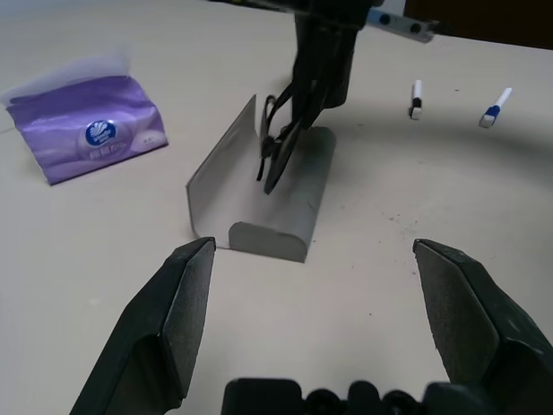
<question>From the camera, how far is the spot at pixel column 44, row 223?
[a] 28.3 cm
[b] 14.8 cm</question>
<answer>a</answer>
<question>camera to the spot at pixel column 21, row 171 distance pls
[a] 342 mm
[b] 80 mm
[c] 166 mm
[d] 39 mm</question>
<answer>a</answer>
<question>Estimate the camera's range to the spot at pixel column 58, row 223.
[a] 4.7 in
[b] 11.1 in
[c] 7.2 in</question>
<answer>b</answer>
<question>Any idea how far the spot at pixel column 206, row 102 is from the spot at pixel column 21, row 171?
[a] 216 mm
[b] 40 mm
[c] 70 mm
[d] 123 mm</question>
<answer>a</answer>
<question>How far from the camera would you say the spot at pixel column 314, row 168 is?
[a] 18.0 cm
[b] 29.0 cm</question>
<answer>b</answer>
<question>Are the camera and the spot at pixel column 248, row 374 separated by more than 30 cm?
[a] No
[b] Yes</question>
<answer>a</answer>
